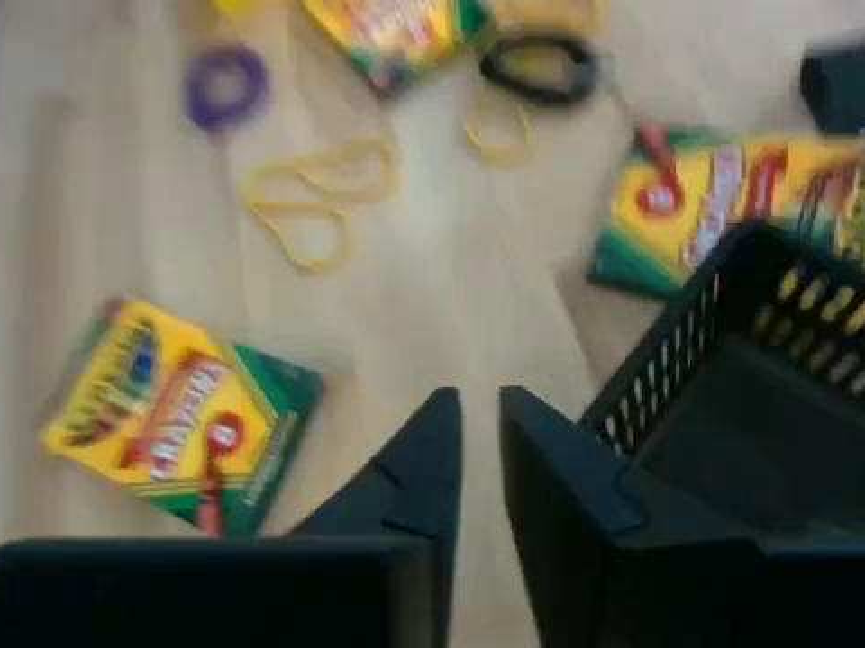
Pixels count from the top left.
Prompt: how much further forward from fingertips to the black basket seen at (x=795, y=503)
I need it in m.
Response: 0.060 m.

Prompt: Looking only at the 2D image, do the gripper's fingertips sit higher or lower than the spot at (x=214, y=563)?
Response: Higher.

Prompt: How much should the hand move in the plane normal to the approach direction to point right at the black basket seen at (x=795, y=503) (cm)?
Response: 10.6 cm to the right; 6.5 cm down.

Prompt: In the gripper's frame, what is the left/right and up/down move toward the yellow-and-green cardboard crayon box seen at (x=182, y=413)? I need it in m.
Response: 0.112 m to the left; 0.060 m down.

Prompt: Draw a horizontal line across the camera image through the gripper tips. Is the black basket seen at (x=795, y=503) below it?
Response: Yes.

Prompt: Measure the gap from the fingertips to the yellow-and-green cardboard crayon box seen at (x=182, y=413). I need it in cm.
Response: 16.9 cm.

